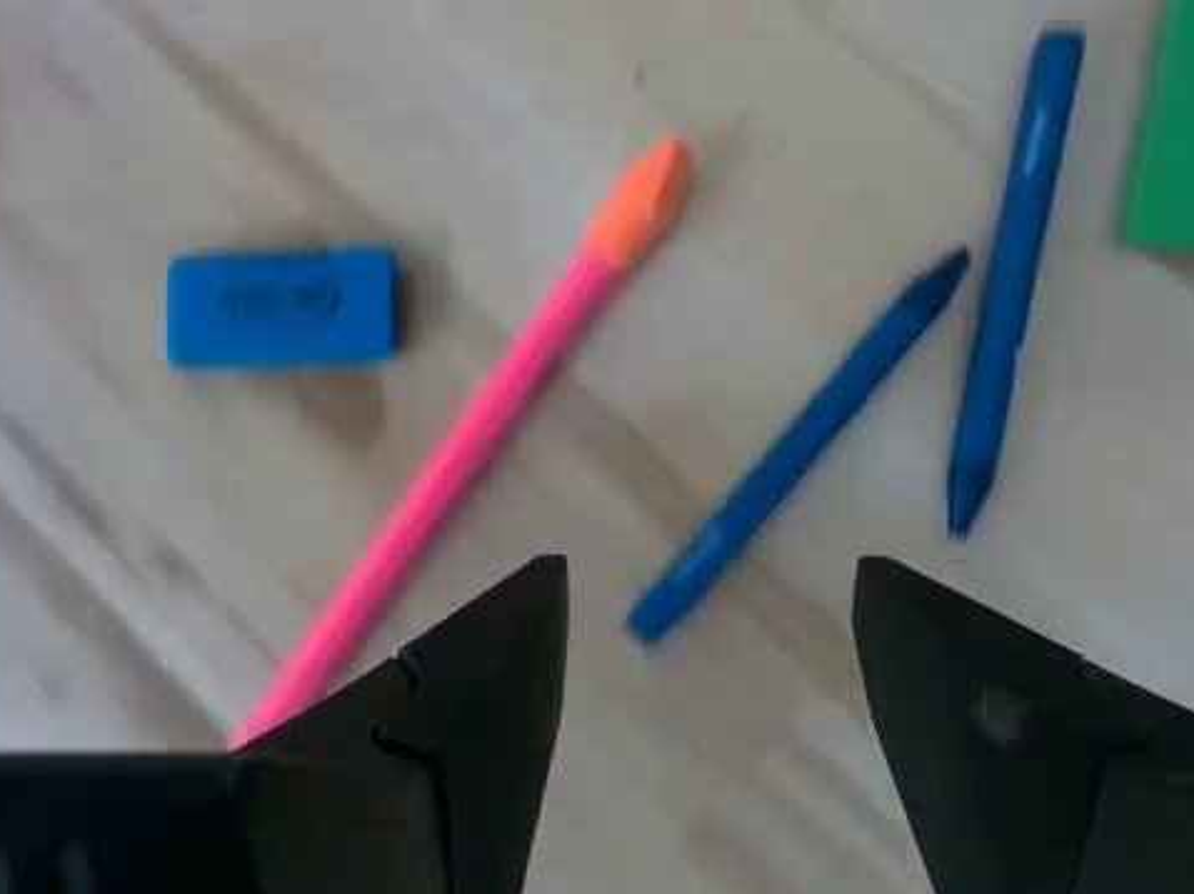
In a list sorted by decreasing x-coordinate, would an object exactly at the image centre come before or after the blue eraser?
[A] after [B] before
B
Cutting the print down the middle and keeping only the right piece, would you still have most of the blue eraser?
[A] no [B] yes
A
